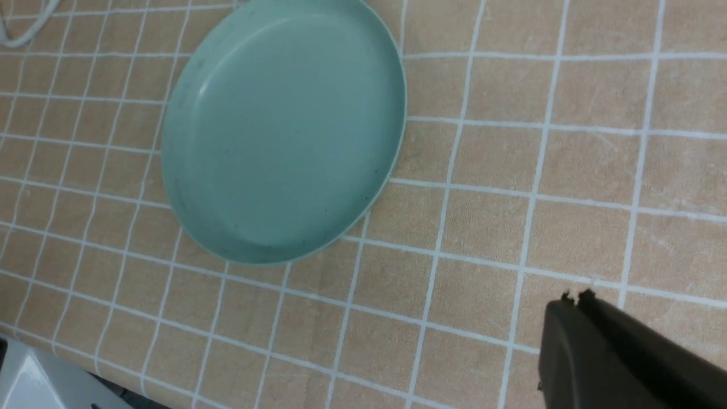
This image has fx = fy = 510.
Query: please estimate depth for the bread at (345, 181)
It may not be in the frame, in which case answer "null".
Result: null
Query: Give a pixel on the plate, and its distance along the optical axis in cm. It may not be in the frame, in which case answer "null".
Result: (284, 130), 35.4 cm
